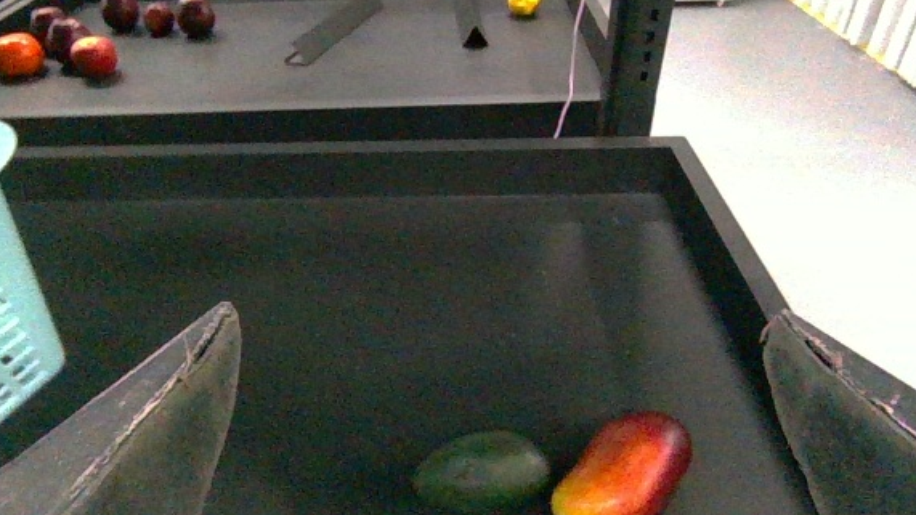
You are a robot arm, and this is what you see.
Prompt: Next: overall length of the green fruit near (486, 472). Use mm. No need to be exact.
Response: 98

Prompt: The apple near (93, 55) vs the oval red-orange fruit near (626, 477), which is nearer the lens?
Response: oval red-orange fruit

